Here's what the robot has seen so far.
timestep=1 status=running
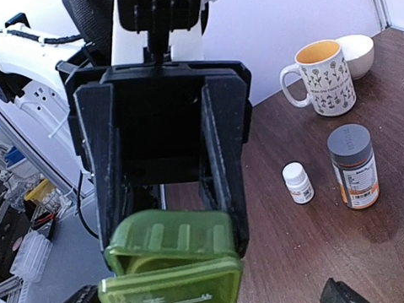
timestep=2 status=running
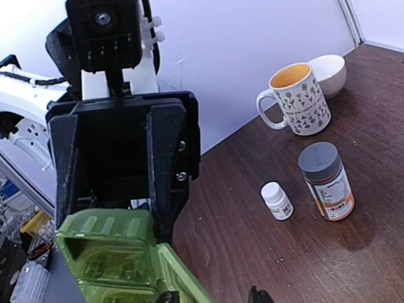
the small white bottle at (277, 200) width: 1.3 in
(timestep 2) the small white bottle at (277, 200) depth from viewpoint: 15.9 in
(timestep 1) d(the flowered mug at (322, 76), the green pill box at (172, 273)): 17.5 in
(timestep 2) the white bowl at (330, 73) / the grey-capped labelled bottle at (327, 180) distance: 13.9 in
